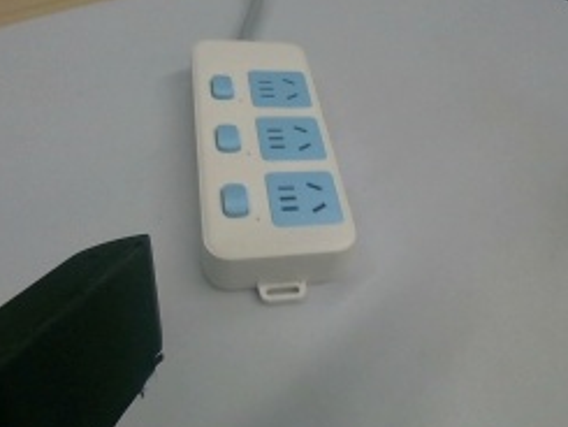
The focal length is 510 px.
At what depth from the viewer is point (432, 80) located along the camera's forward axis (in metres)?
0.37

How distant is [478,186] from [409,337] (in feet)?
0.40

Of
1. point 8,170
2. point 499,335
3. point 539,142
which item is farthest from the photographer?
point 539,142

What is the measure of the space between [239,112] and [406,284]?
5.11 inches

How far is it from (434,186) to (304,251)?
0.383 ft

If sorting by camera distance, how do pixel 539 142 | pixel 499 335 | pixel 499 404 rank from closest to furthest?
pixel 499 404 → pixel 499 335 → pixel 539 142

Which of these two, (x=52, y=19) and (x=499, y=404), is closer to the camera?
(x=499, y=404)

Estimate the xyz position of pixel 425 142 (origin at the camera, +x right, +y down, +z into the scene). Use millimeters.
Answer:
(95, -47, 329)

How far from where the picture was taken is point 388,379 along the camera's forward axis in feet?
0.74

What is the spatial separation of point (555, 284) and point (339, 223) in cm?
13.4

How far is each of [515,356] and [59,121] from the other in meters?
0.28

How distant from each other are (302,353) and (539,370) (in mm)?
118

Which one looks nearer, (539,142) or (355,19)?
(539,142)

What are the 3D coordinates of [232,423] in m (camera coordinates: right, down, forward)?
(-0.020, 0.086, 0.209)

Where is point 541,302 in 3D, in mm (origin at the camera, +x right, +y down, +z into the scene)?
(141, 49, 258)

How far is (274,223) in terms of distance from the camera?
0.779 ft

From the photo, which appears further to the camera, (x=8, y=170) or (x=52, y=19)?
(x=52, y=19)

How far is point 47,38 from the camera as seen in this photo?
1.154 ft

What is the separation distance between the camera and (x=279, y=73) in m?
0.31

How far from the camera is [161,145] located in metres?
0.30

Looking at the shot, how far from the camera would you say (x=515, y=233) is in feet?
0.94

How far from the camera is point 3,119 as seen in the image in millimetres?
302

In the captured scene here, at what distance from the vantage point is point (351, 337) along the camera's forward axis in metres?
0.24
